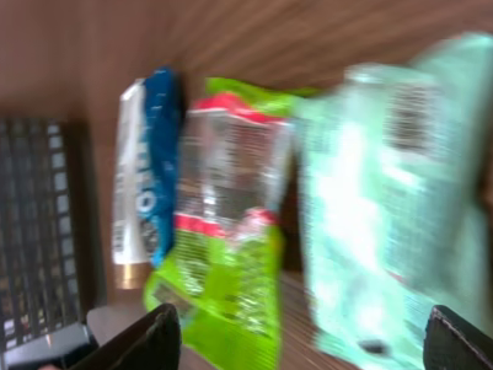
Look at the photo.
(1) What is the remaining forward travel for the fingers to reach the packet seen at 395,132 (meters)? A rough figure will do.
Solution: The packet seen at 395,132: 0.06 m.
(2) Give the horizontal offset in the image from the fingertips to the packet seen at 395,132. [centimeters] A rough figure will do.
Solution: About 3 cm right, I think.
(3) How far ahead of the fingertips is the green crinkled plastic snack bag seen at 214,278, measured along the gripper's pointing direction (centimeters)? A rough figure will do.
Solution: Close to 12 cm.
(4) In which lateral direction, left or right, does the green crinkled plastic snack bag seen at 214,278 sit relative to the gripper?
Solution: The green crinkled plastic snack bag seen at 214,278? left.
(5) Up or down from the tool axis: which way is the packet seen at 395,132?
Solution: To aim directly at the packet seen at 395,132, the end effector must shift, in its own frame, up.
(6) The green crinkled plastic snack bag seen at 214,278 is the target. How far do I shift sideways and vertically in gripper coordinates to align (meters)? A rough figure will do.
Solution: To line the gripper up with the green crinkled plastic snack bag seen at 214,278 in its own frame, it should move 0.05 m left and 0.08 m down.
